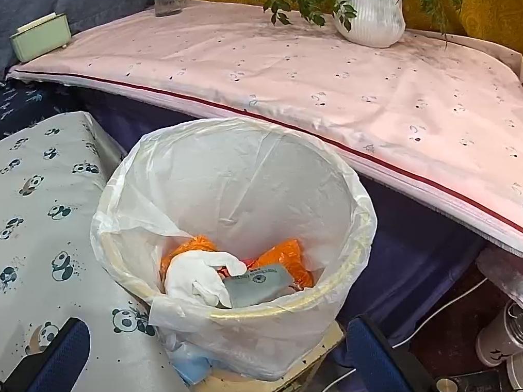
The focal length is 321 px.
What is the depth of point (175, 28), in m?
0.723
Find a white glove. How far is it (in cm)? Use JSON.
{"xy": [199, 278], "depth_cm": 34.7}
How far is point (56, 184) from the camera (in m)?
0.345
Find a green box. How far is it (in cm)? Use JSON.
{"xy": [40, 36], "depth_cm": 73.0}
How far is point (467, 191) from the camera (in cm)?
23.0
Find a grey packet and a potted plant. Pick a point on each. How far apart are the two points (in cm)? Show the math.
Grey packet: at (259, 286), depth ≈ 34.5 cm
Potted plant: at (370, 15), depth ≈ 46.5 cm
Gap across the image ≈ 54.1 cm
Depth gap = 46.5 − 34.5 = 12.0 cm
Total distance = √(gap across the image² + depth gap²) = √(54.1² + 12.0²) = 55.4 cm
